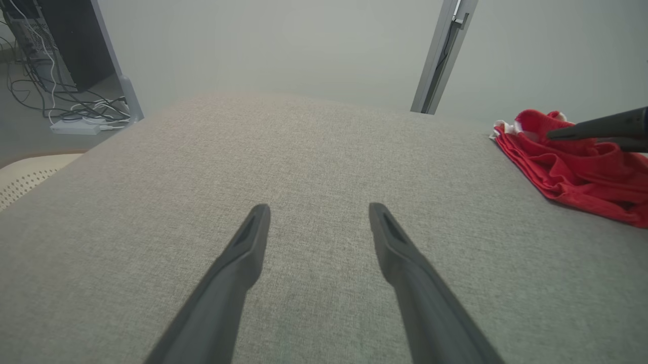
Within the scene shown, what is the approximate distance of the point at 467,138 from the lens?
1.096ft

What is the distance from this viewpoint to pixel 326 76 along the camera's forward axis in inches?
27.11

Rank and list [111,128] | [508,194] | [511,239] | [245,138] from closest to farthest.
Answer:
1. [511,239]
2. [508,194]
3. [245,138]
4. [111,128]

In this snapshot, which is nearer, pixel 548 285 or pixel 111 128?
pixel 548 285

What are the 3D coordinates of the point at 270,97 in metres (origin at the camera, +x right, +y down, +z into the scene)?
(-0.088, -0.136, 0.430)

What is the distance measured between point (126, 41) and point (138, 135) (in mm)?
677

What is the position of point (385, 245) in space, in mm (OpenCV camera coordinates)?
(21, 22, 81)

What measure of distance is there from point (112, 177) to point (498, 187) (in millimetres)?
377

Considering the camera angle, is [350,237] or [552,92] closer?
[350,237]

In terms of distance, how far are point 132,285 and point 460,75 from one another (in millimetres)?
741

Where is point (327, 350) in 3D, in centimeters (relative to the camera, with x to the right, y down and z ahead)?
(0.3, 9.4, 13.3)

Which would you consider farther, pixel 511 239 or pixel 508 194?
pixel 508 194

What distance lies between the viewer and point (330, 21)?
0.608 m

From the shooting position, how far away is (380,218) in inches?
3.64

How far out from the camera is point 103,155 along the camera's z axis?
10.54 inches

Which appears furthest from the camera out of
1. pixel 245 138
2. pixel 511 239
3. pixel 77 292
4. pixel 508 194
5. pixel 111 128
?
pixel 111 128

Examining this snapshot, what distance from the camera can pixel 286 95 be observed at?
0.441m

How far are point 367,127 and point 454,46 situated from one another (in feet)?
1.432

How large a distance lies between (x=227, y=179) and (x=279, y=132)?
0.102 metres

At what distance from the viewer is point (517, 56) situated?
56.8 cm

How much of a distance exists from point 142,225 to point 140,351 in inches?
3.72

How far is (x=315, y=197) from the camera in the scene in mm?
220

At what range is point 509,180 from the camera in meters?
0.254
